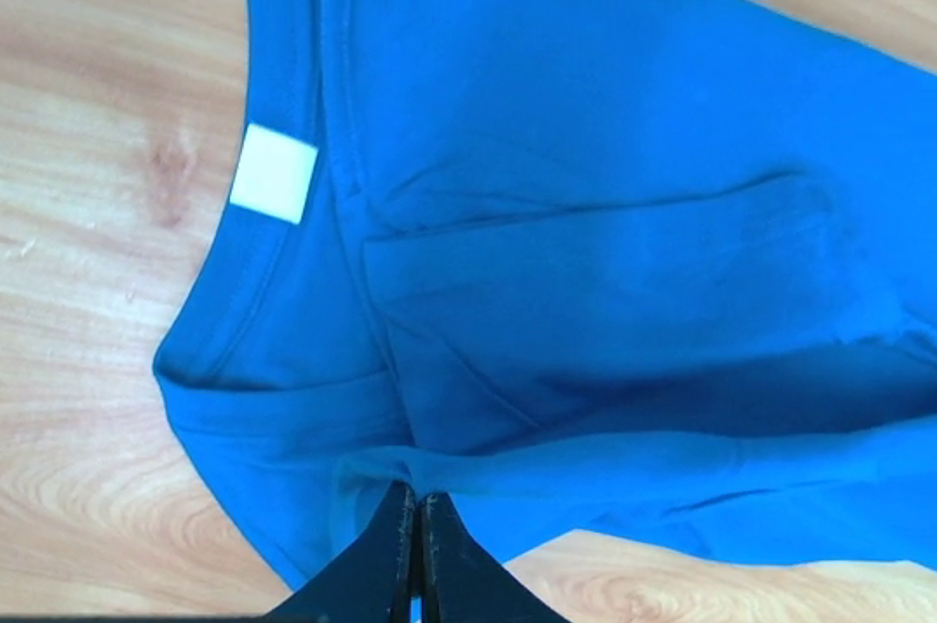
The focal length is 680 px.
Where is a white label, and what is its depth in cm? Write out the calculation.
Pixel: (277, 160)
Edge pixels: (263, 213), (284, 134)
Size in pixels = sqrt((284 - 263)^2 + (213 - 134)^2) = 82 px
Real size: about 2.7 cm
Distance from the camera = focal length * real size / size in pixels = 680 * 2.7 / 82 = 22.4 cm
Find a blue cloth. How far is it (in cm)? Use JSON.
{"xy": [622, 272], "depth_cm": 24.8}
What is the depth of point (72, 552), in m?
0.247
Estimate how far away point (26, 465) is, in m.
0.238
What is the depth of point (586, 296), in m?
0.248
